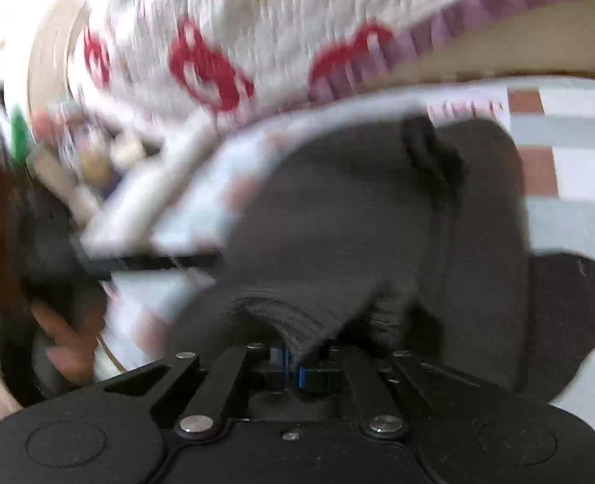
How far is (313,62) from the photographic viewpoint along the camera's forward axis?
489mm

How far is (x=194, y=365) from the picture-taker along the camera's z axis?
0.08 metres

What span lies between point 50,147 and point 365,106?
1.05m

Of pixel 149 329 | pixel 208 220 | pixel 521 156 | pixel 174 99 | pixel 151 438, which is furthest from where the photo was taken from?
pixel 174 99

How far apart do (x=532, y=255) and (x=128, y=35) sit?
897mm

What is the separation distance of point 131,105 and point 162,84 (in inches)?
8.94

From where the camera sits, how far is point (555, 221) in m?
0.20

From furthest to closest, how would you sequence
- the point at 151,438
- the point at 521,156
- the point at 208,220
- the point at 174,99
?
the point at 174,99, the point at 208,220, the point at 521,156, the point at 151,438

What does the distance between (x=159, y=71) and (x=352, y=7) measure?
51.9 cm

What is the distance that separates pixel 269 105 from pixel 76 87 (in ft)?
2.86

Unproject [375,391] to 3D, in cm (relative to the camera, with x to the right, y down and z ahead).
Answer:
(1.9, 3.5, 6.8)

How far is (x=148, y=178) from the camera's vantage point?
2.144 ft

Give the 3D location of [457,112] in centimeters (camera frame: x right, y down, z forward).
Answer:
(20.2, -16.4, 34.3)

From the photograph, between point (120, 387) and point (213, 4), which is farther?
point (213, 4)

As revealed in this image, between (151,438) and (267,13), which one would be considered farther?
(267,13)

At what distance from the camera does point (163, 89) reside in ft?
2.38

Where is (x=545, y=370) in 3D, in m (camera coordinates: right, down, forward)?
(0.156, 0.077, 0.142)

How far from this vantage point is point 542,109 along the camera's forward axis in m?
0.27

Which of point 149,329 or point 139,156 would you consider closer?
point 149,329

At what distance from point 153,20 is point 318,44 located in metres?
0.40

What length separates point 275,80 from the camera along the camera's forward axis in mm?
557

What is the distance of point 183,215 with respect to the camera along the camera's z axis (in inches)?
23.22

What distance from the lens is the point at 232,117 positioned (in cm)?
70.1
